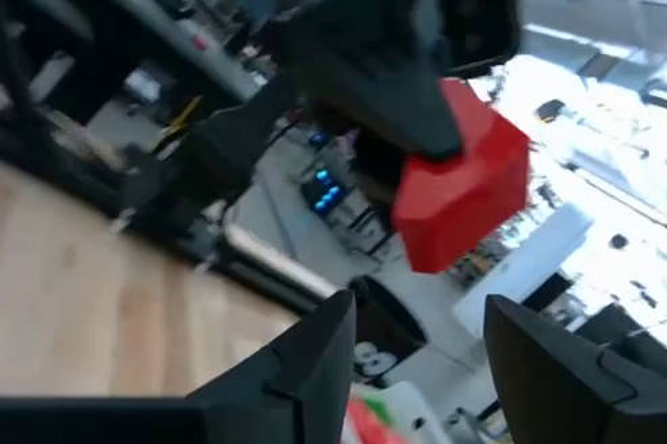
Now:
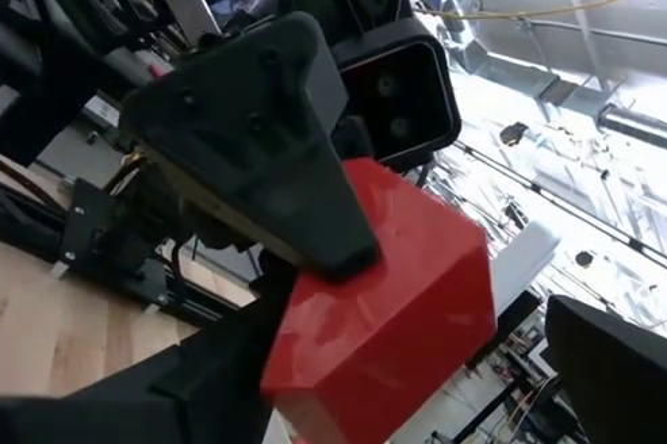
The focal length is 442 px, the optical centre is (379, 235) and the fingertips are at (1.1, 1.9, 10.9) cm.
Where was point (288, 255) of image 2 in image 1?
[402, 142]
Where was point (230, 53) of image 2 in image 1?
out of view
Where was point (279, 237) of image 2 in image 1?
[396, 129]
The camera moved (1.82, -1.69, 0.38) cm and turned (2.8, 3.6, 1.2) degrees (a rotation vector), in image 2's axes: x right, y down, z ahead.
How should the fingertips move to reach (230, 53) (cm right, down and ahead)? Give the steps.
In image 1: out of view, so can't triangulate
Estimated depth ≈ 11.5 cm
Right of the camera = (x − centre x) × depth ÷ focal length = (230 − 379) × 11.5 ÷ 442 = -3.9 cm
Down from the camera = (y − centre y) × depth ÷ focal length = (53 − 235) × 11.5 ÷ 442 = -4.7 cm
From the fingertips = (right, down, depth) − fingertips = (-3.9, -4.7, 11.5) − (1.1, 1.9, 10.9) = (-5.0, -6.6, 0.6) cm
Would closing now pinch that exact spot? no
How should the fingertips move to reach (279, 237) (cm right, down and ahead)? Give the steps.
In image 1: (396, 129)
Lens distortion: small
Without the rotation = (396, 129) rotated by (-2.8, -3.6, -1.2) degrees = (366, 152)
Shift in x = 366 − 279 = 87 px
Pixels from centre = 366 − 379 = -13 px
Depth = (focal length × move right − pixels from centre × move ahead) ÷ shift = (442 × 1.82 − (-13) × 0.38) ÷ 87 = (804.44 − (-4.94)) ÷ 87 = 809.38 ÷ 87 = 9.3 cm
Right of the camera = (x − centre x) × depth ÷ focal length = (279 − 379) × 9.3 ÷ 442 = -2.1 cm
Down from the camera = (y − centre y) × depth ÷ focal length = (237 − 235) × 9.3 ÷ 442 = 0.0 cm
From the fingertips = (right, down, depth) − fingertips = (-2.1, 0.0, 9.3) − (1.1, 1.9, 10.9) = (-3.2, -1.9, -1.6) cm
Would closing now pinch that exact spot? no
